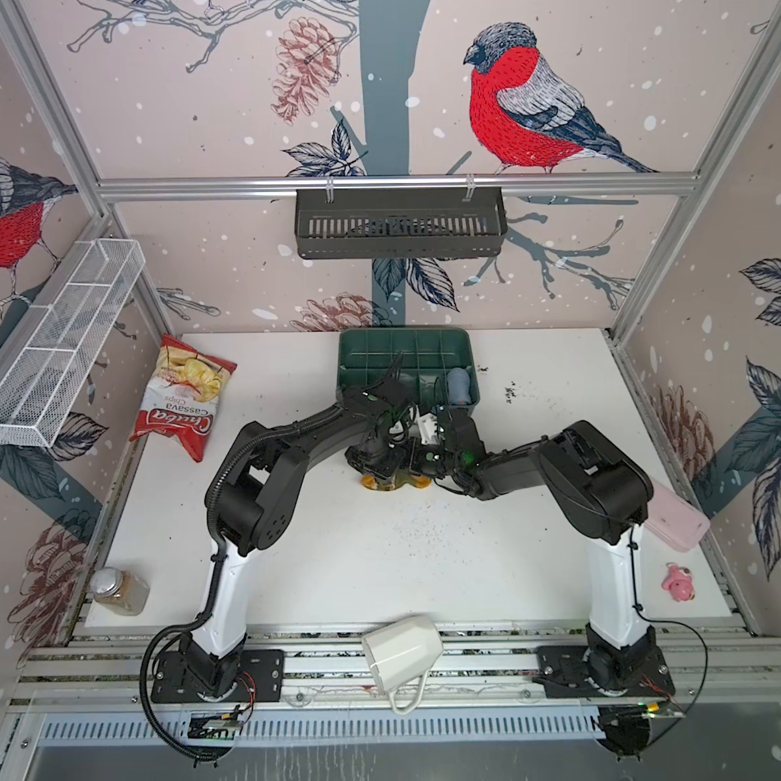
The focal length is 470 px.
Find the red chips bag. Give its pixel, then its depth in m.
(187, 383), 1.052 m
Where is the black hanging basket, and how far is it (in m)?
(329, 226), 0.947 m
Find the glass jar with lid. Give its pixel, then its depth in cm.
(125, 593), 76.2 cm
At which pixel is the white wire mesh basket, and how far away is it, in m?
(27, 404), 0.706 m
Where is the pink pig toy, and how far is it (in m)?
(678, 581), 0.819 m
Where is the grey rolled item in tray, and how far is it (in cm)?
(458, 381), 104.0 cm
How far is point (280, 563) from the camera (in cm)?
87.0
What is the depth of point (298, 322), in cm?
123.8
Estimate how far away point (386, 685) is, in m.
0.68
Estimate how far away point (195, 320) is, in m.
1.23
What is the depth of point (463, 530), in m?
0.89
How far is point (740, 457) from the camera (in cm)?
85.4
